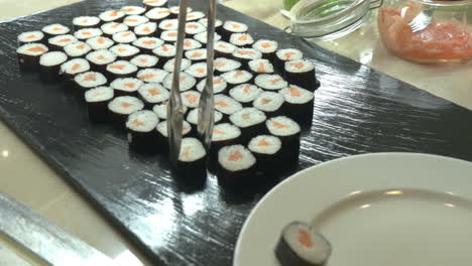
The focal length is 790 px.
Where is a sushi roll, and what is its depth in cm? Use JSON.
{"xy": [286, 137], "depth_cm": 57.1}
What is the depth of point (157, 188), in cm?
54.3
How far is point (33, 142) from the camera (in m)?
0.58
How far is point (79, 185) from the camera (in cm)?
54.3
